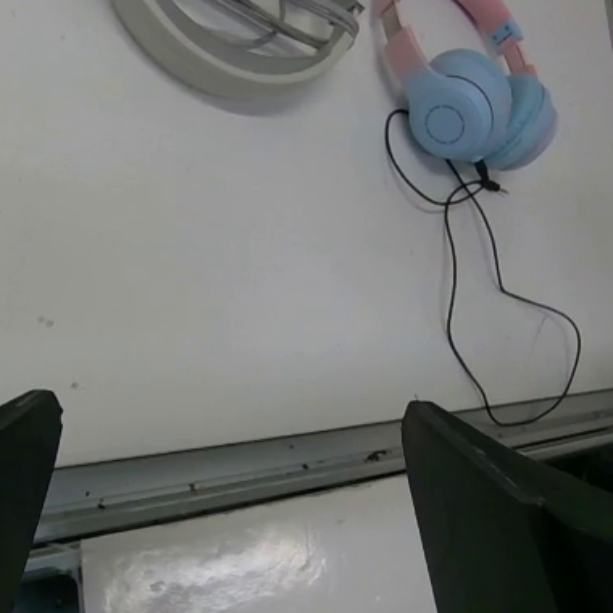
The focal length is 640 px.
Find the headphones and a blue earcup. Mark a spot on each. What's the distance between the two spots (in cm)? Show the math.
Headphones: at (476, 113), depth: about 49.5 cm
Blue earcup: at (534, 118), depth: about 52.8 cm
Difference in the image plane: about 6.1 cm
Depth difference = 52.8 - 49.5 = 3.3 cm
Total distance = sqrt(difference in the image plane^2 + depth difference^2) = sqrt(6.1^2 + 3.3^2) = 6.9 cm
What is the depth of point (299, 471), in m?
0.447
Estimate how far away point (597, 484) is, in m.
0.579
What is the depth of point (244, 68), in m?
0.409
